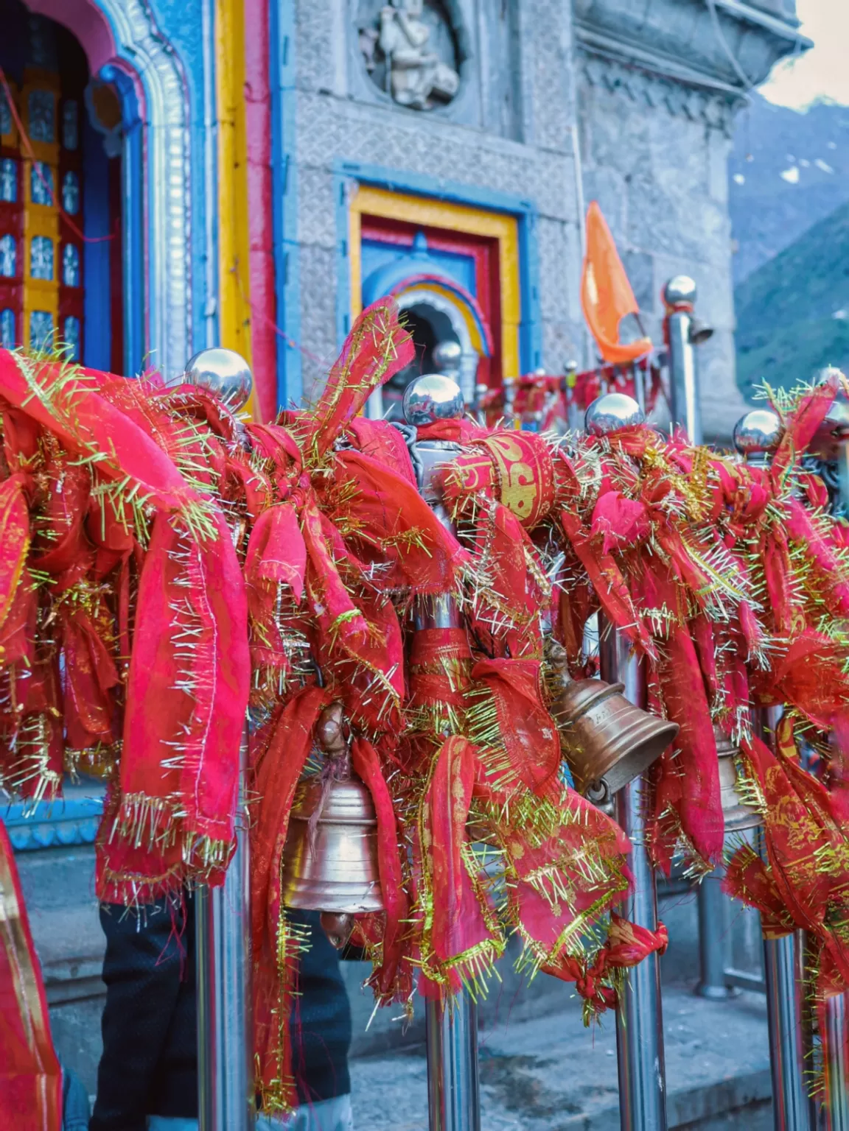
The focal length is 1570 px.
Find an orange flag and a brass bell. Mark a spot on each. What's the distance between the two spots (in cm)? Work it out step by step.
Orange flag: pixel (608, 293), depth ≈ 281.4 cm
Brass bell: pixel (602, 731), depth ≈ 142.4 cm
Offset across the image ≈ 66.0 cm
Depth offset = 281.4 - 142.4 = 139.0 cm
Straight-line distance = √(offset across the image² + depth offset²) = √(66.0² + 139.0²) = 153.9 cm
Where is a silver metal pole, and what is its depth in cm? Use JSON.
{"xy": [692, 428], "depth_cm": 229.5}
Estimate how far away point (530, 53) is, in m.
3.09
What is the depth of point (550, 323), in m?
3.10
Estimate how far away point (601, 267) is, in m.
2.83
